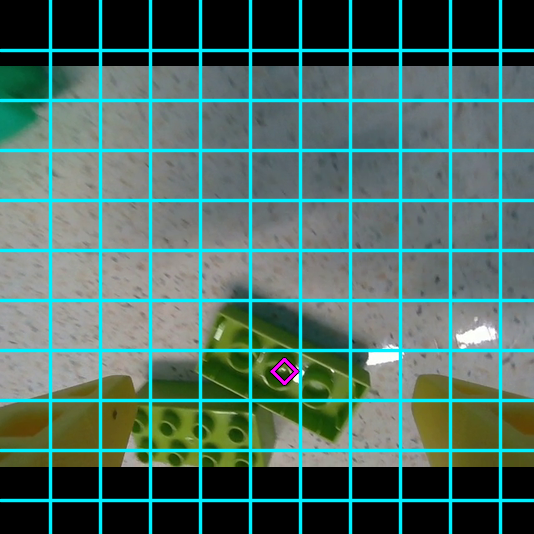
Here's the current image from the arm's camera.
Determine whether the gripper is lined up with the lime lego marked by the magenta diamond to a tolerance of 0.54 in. nope
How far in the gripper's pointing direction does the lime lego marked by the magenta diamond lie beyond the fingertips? about 1.3 in
